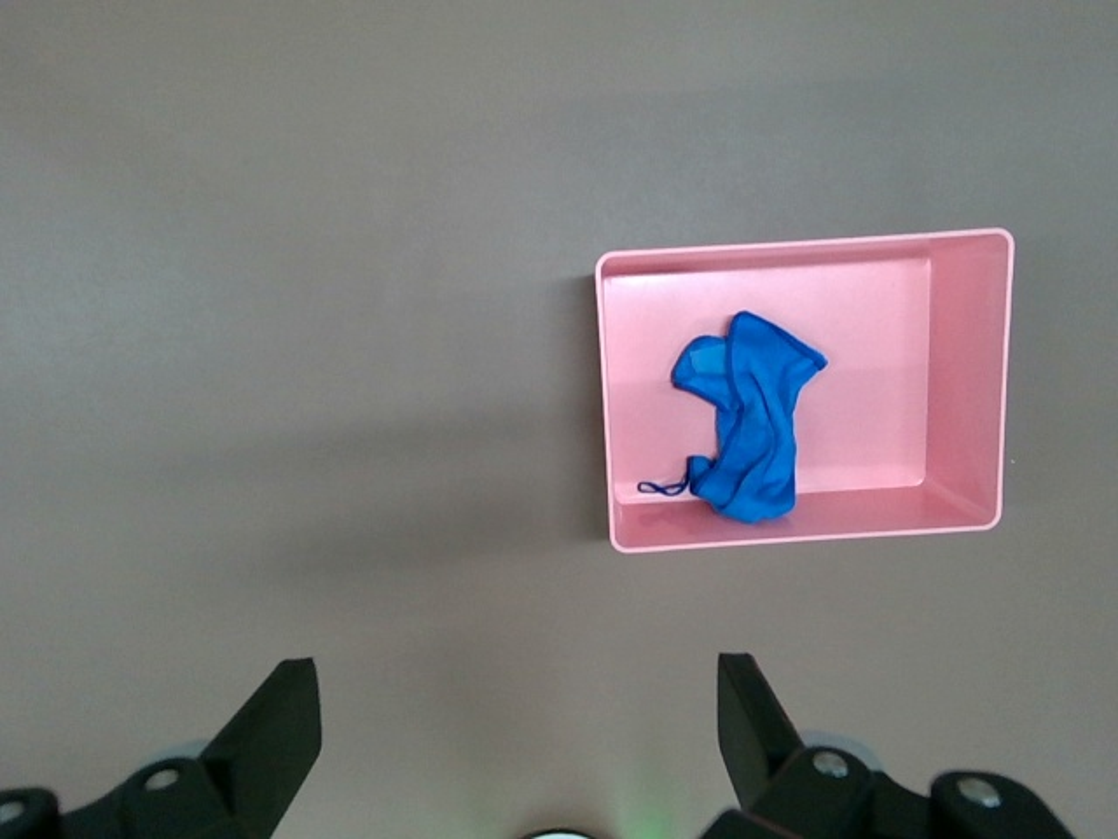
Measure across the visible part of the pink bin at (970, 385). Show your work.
Actual size ≈ 32.9 cm
Edge pixels: (603, 404), (1005, 379)
Size in pixels = √((1005 - 603)² + (404 - 379)²) = 403 px
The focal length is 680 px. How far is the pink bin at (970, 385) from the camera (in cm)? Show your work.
Depth = focal length · actual size / size in pixels = 680 · 32.9 / 403 = 55.5 cm
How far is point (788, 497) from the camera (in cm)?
59.7
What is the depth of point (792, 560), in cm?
65.9
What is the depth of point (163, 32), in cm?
58.0
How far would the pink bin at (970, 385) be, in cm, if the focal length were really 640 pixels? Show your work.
Depth = focal length · actual size / size in pixels = 640 · 32.9 / 403 = 52.2 cm
